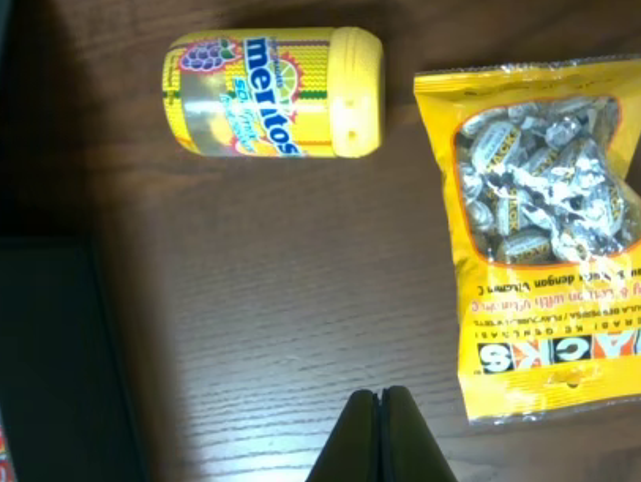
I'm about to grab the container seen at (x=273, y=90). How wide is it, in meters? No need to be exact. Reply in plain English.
The container seen at (x=273, y=90) has a width of 0.05m.
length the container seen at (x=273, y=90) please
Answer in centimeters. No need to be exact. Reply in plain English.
Physically, the container seen at (x=273, y=90) is about 9cm in length.
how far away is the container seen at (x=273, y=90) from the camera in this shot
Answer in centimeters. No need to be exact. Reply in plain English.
The distance from the camera to the container seen at (x=273, y=90) is 21cm.
